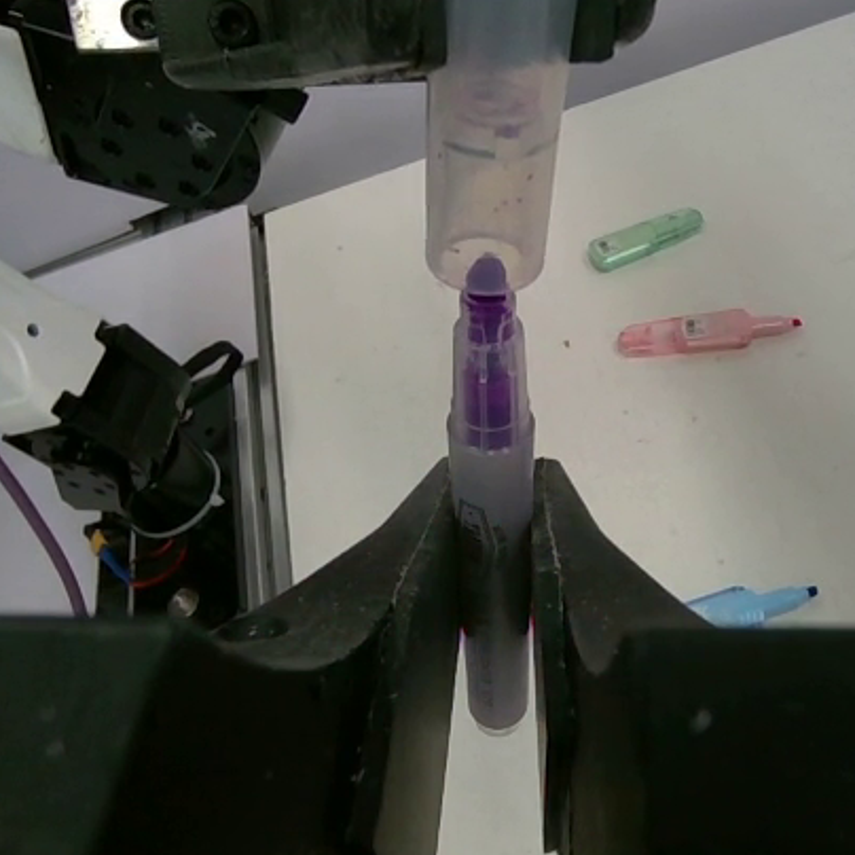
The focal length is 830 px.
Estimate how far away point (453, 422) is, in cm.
10.6
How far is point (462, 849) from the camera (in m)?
0.399
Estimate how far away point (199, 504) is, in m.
0.519
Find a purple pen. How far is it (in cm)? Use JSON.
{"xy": [489, 428], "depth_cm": 10.4}
